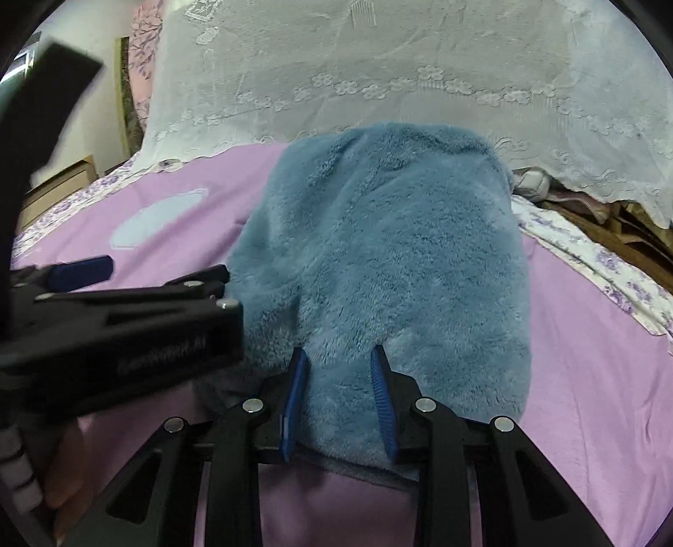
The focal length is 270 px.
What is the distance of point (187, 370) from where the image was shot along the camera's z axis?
0.060m

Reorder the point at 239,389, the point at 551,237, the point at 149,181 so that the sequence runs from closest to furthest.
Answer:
1. the point at 239,389
2. the point at 551,237
3. the point at 149,181

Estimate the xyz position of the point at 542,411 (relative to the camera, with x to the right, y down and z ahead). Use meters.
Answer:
(0.131, 0.085, 0.113)

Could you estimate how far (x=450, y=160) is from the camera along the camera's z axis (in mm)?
131

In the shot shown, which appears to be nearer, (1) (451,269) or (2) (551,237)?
(1) (451,269)

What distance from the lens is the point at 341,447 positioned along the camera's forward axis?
92mm

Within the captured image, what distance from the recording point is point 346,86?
47.2 centimetres

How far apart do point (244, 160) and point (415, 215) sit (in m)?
0.463

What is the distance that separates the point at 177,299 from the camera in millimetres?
81

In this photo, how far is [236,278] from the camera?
13.0 centimetres

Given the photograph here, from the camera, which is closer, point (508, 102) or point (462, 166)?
point (462, 166)

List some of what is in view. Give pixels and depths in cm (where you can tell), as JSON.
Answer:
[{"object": "folded blue fleece garment", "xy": [392, 262], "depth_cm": 11.9}, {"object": "white lace cloth", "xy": [422, 68]}]

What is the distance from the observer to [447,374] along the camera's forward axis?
9.7cm

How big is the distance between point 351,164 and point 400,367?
0.110m

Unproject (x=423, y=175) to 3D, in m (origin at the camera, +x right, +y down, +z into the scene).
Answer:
(0.046, -0.052, 0.130)

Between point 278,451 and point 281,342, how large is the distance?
58 millimetres

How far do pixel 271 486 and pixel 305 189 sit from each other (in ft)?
0.508

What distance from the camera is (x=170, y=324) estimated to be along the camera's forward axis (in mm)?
57
